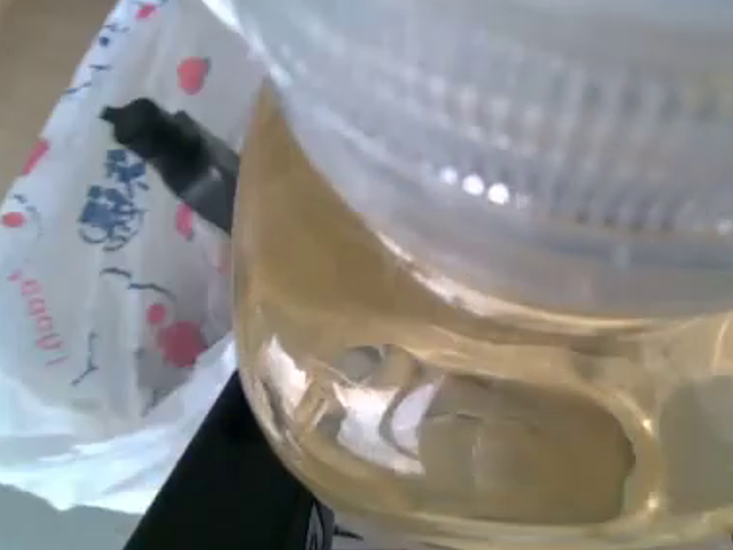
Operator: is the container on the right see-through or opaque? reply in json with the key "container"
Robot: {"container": "see-through"}
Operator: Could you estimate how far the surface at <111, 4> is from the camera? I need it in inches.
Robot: 28.0 inches
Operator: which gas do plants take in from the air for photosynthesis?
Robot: plants take in carbon dioxide for photosynthesis.
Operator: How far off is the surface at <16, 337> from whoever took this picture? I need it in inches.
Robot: 17.8 inches
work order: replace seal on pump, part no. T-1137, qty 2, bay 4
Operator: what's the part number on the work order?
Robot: the part number is T-1137.
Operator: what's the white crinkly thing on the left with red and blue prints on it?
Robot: it's a plastic bag.
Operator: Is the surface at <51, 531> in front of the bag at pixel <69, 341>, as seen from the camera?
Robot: No
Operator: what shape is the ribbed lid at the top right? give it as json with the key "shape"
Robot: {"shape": "round"}
